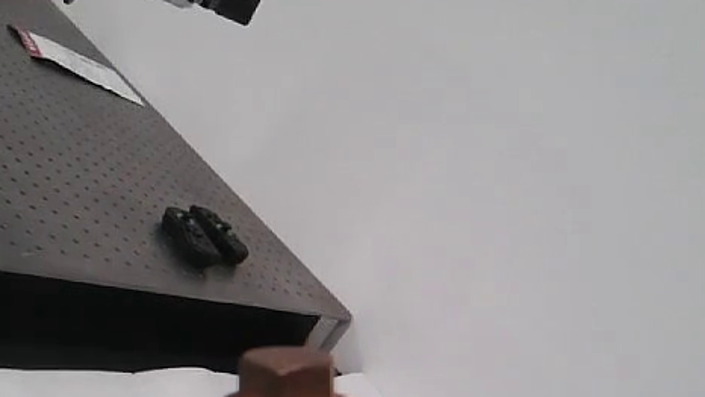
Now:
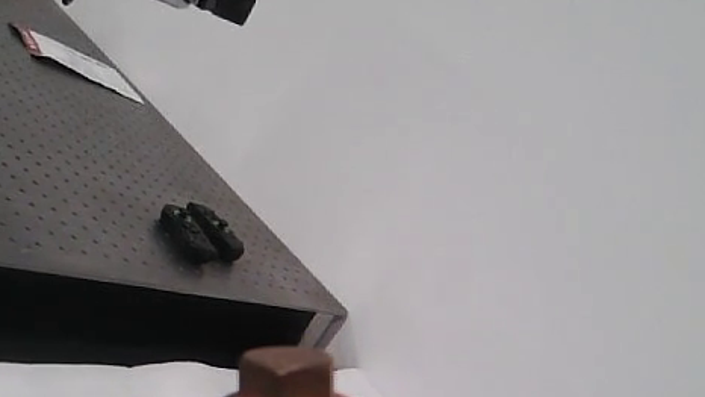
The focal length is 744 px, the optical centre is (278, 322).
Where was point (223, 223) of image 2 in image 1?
[226, 226]
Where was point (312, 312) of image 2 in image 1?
[316, 316]
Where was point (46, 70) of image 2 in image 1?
[45, 72]
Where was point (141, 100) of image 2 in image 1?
[142, 103]
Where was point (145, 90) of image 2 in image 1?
[145, 92]
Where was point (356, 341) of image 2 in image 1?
[361, 345]
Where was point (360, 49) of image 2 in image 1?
[364, 49]
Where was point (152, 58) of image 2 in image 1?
[152, 59]
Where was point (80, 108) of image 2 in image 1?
[81, 110]
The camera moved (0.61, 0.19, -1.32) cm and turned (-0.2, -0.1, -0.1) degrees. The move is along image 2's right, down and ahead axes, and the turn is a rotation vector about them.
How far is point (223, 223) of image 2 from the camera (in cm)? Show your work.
In image 1: (226, 226)
Lens distortion: small
With the camera's turn undone = (226, 226) rotated by (0.2, 0.1, 0.1) degrees = (227, 223)
Disparity in x = 227 - 223 = 4 px, too small to triangulate
Depth ≈ 92.8 cm
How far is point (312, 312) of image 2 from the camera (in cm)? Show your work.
In image 1: (316, 316)
Lens distortion: small
With the camera's turn undone = (316, 316) rotated by (0.2, 0.1, 0.1) degrees = (317, 313)
Disparity in x = 317 - 312 = 5 px, too small to triangulate
Depth ≈ 97.0 cm
